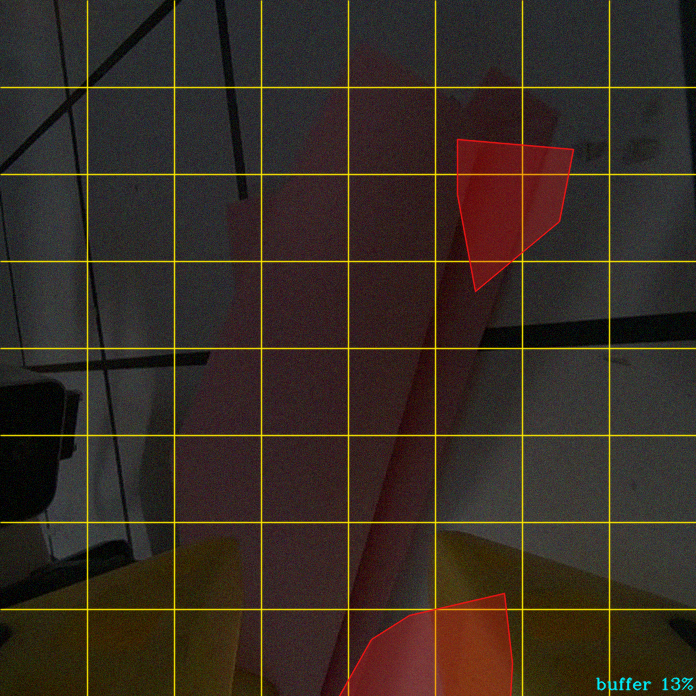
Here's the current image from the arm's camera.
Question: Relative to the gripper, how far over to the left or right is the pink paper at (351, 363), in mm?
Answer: Right: 4 mm.

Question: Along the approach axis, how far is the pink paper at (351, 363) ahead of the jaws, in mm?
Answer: 27 mm.

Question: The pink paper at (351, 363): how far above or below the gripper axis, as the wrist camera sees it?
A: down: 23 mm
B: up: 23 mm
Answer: B

